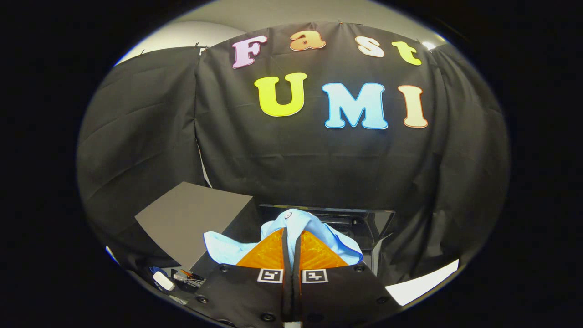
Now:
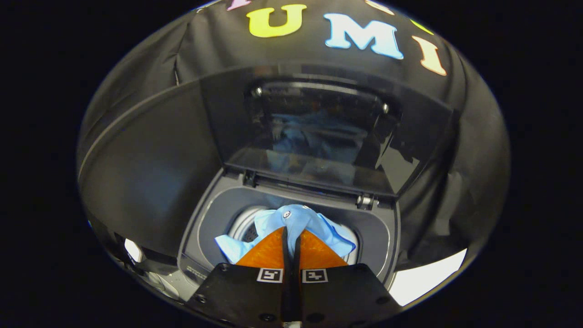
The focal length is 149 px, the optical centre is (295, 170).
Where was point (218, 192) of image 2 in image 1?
hidden
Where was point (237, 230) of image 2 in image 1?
hidden
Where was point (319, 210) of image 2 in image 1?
hidden
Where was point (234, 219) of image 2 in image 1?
hidden
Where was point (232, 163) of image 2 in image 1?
hidden
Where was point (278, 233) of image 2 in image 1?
on the gripper
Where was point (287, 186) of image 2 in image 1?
hidden
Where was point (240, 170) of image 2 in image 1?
hidden
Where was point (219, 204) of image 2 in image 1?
hidden
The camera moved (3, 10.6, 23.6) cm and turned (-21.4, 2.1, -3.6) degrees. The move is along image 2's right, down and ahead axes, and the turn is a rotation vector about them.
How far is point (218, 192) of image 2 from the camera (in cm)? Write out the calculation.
In image 1: hidden, so can't triangulate
Depth by eye ≈ 27.8 cm
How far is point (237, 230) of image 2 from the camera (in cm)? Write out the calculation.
In image 1: hidden, so can't triangulate
Depth by eye ≈ 30.5 cm
